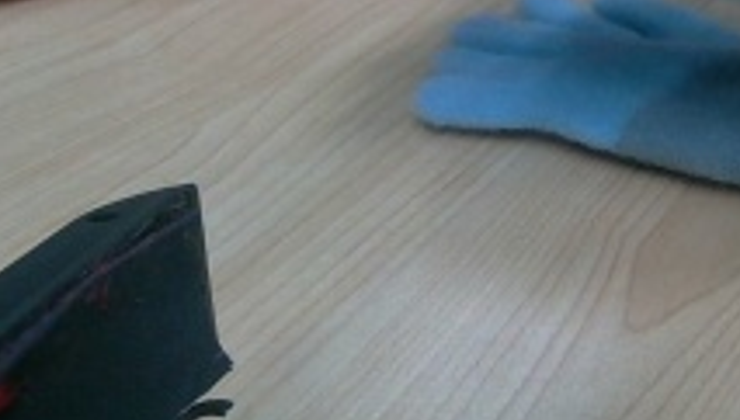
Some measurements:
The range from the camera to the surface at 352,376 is 0.15 metres.
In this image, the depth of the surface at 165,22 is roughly 0.27 metres.
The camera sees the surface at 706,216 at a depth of 0.17 metres.
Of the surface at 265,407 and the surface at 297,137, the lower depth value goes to the surface at 265,407.
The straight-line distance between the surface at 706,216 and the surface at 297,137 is 0.11 metres.
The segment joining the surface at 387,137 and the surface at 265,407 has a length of 0.08 metres.
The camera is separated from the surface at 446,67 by 0.22 metres.
